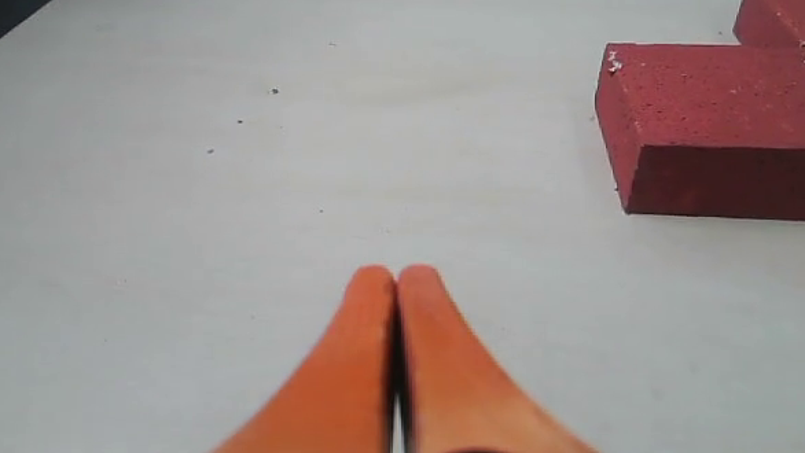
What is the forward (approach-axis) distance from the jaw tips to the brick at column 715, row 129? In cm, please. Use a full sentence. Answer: Counting only the direction the gripper points, the brick at column 715, row 129 is ahead of the jaw tips by 24.8 cm.
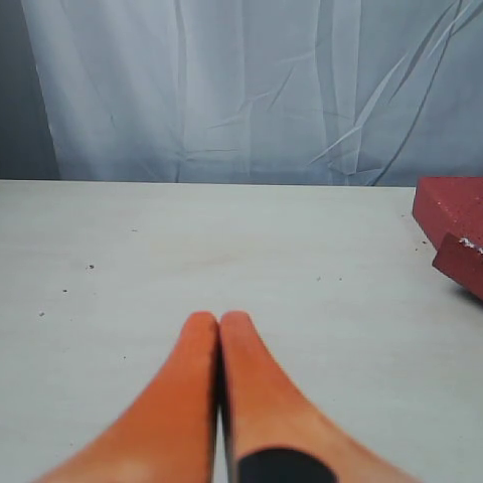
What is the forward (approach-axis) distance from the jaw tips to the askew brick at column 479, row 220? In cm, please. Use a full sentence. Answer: Counting only the direction the gripper points, the askew brick at column 479, row 220 is ahead of the jaw tips by 35.2 cm.
